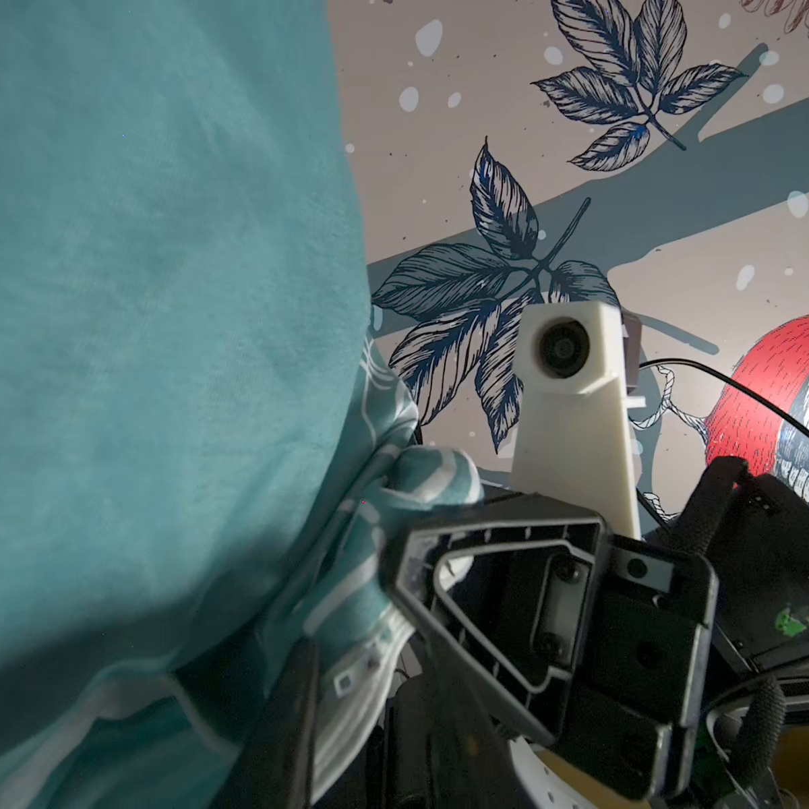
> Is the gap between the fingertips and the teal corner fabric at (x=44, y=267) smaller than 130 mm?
Yes
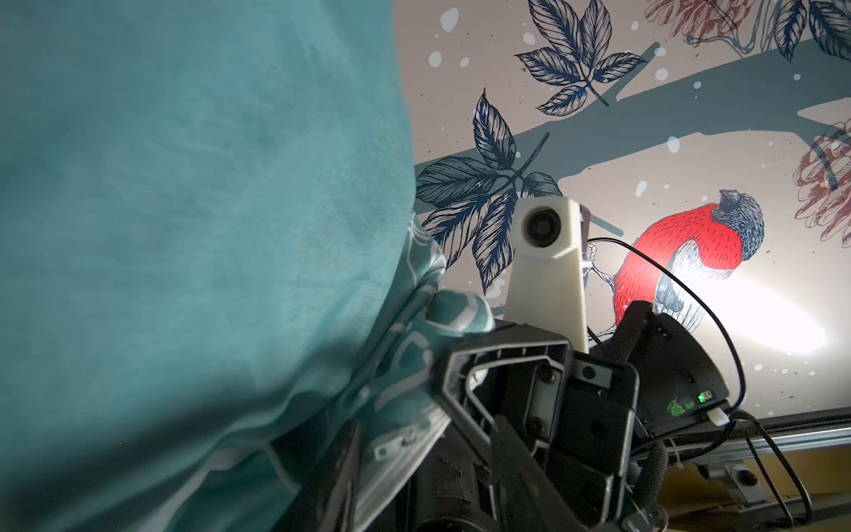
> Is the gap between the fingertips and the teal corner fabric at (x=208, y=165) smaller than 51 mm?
No
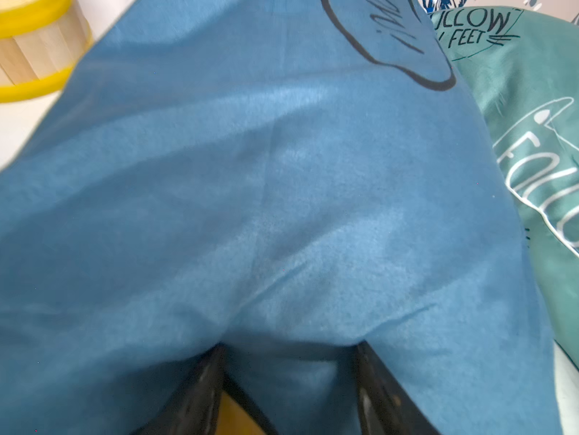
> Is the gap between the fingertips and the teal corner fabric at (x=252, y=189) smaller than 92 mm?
Yes
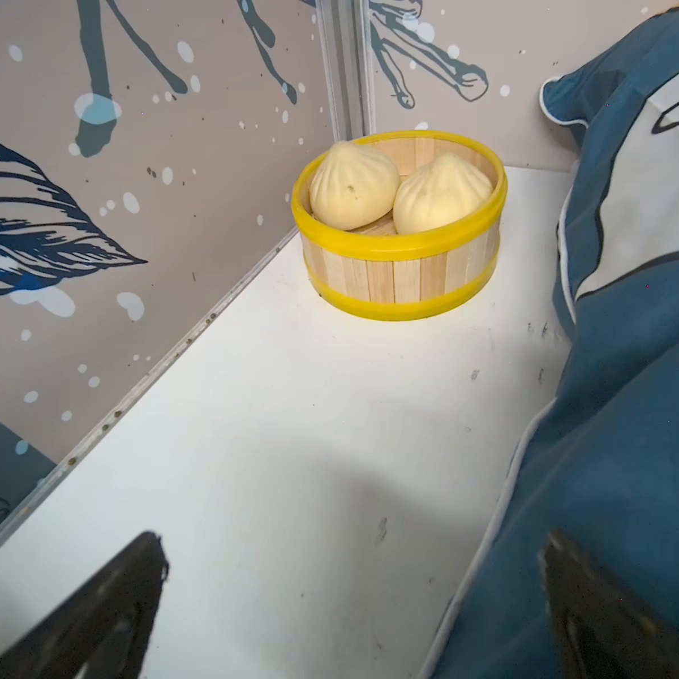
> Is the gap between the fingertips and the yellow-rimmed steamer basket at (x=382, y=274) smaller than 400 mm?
Yes
